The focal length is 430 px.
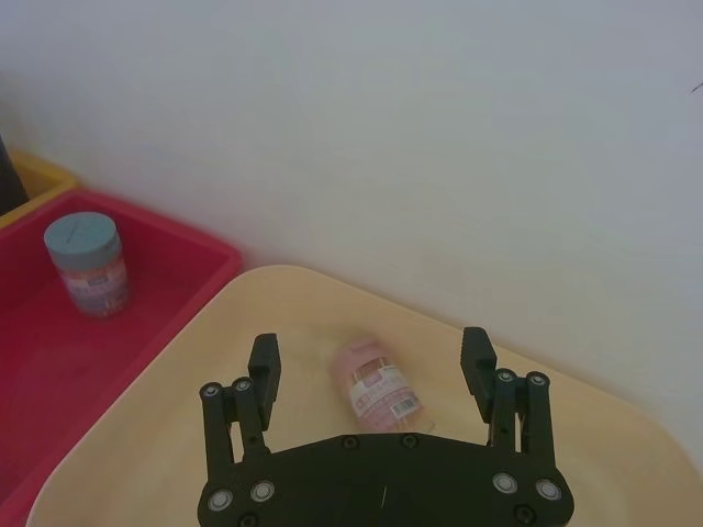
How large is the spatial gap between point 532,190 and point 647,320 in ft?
0.390

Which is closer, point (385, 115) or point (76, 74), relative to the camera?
point (385, 115)

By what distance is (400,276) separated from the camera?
329 millimetres

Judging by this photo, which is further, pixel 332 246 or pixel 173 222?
pixel 173 222

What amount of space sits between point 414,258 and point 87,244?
24.4 cm

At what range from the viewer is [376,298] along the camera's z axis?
32.0 centimetres

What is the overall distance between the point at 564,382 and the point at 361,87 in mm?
235

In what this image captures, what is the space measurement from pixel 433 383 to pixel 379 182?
168mm

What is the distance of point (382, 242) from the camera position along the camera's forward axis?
31.6 cm

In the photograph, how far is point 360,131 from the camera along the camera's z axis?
27.5cm

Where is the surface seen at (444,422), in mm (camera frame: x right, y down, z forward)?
(71, 124, 335)

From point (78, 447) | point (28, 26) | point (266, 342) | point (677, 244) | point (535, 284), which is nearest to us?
point (266, 342)

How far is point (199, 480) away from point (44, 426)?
0.372 feet

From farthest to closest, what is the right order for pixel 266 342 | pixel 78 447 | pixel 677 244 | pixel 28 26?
pixel 28 26
pixel 677 244
pixel 78 447
pixel 266 342

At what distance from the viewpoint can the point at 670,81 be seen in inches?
7.98

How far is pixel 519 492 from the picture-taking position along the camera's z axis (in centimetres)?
9.7

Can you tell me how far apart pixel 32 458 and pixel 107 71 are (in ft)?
0.908

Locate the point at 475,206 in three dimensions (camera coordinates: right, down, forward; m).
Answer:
(0.078, -0.036, 0.278)

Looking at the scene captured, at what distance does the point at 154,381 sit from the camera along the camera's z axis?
0.269 metres

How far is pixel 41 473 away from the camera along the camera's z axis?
21.8 cm

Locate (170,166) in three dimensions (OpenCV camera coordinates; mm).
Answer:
(-152, -81, 357)

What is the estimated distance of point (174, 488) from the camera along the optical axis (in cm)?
28.2

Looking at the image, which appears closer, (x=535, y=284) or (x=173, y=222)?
(x=535, y=284)
